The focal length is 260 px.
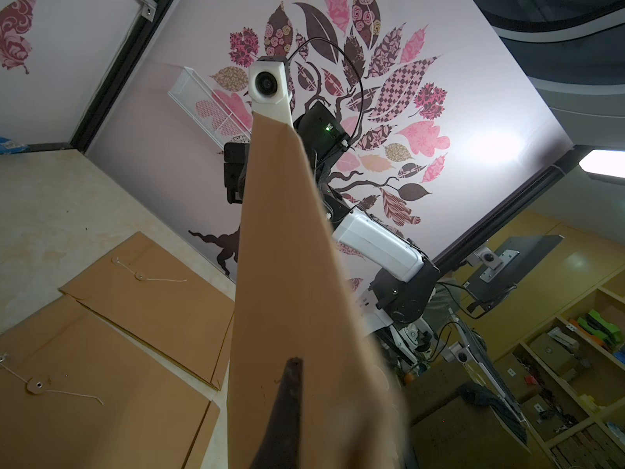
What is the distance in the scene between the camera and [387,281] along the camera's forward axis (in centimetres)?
51.3

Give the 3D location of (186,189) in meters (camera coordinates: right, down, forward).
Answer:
(-0.382, -0.128, 0.775)

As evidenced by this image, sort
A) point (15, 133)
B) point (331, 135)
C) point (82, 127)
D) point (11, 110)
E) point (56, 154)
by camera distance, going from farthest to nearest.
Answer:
point (82, 127), point (56, 154), point (15, 133), point (11, 110), point (331, 135)

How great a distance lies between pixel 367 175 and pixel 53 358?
742 mm

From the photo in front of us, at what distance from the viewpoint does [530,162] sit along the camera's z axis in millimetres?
745

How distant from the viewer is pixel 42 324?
1.249ft

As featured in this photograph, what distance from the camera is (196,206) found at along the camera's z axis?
795mm

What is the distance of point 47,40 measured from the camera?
0.478 meters

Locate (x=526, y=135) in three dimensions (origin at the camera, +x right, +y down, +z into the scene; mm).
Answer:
(572, -250, 721)

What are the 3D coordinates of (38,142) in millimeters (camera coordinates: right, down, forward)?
(-671, -211, 604)

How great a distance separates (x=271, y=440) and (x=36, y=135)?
876 mm

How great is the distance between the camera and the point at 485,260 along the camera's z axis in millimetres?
809

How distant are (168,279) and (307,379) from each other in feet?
2.106

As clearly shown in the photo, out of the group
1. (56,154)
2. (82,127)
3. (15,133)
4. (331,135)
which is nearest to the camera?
(331,135)

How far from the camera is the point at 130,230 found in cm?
62.8

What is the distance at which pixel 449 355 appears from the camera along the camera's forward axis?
87.8 cm

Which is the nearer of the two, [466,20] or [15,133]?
[15,133]

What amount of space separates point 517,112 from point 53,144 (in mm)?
1216

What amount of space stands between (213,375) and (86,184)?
20.98 inches

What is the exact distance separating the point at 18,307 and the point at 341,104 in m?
0.747

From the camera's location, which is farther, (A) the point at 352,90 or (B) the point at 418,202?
(B) the point at 418,202

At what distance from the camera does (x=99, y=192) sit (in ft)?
2.077

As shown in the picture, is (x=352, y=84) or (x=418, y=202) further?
(x=418, y=202)
